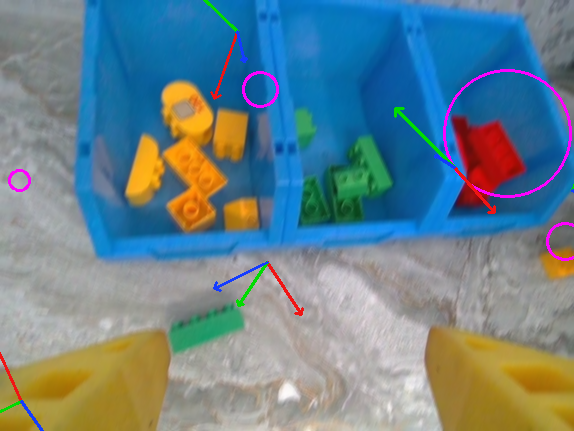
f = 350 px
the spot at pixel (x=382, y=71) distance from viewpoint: 0.401 m
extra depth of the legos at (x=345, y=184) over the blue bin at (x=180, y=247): 0.056 m
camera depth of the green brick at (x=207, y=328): 0.305 m
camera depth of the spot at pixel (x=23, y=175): 0.338 m
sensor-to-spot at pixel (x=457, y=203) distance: 0.416 m
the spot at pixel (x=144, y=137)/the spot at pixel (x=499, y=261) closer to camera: the spot at pixel (x=144, y=137)
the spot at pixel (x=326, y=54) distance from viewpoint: 0.395 m
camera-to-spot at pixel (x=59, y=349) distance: 0.302 m
